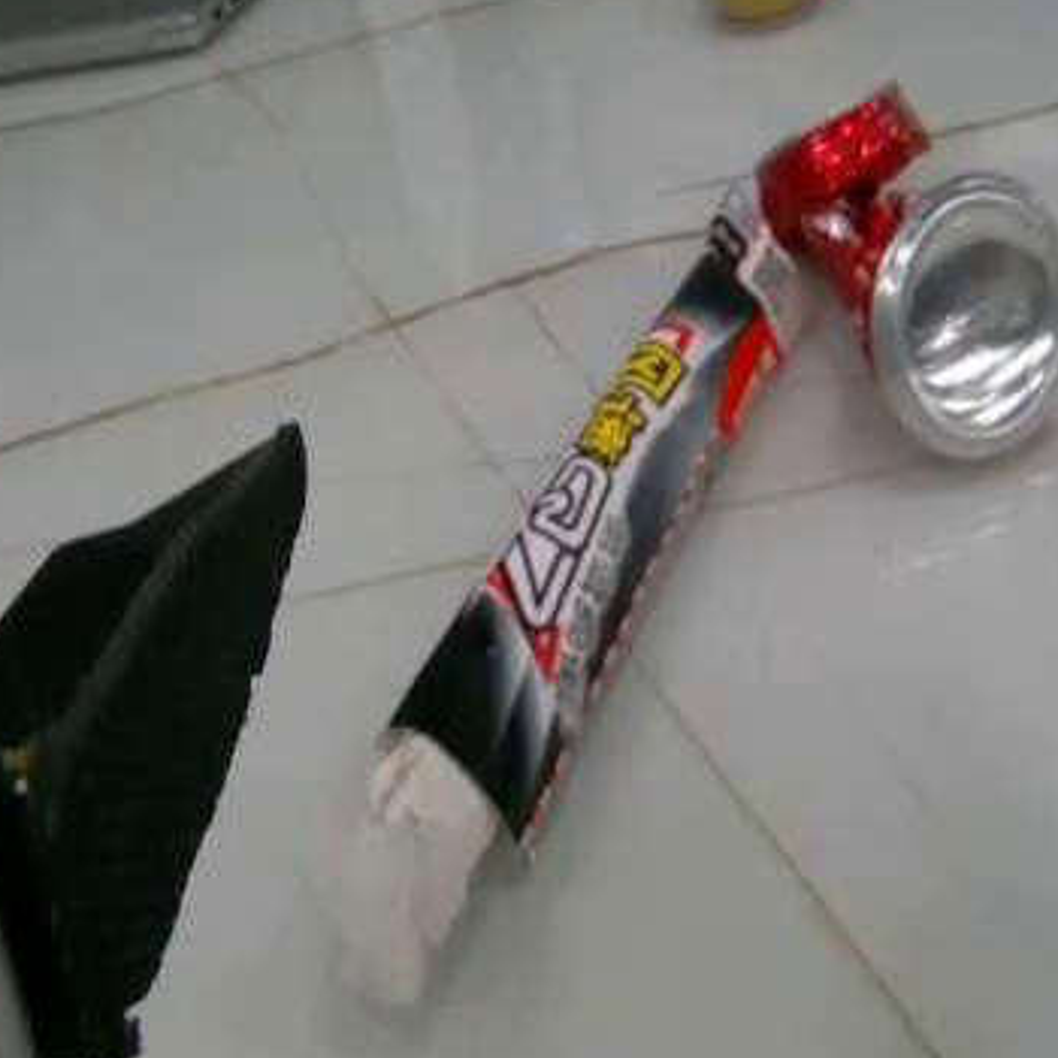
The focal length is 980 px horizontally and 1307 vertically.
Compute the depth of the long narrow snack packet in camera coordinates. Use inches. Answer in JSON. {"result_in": 8.1}
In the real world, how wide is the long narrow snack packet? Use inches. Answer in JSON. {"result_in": 1.4}
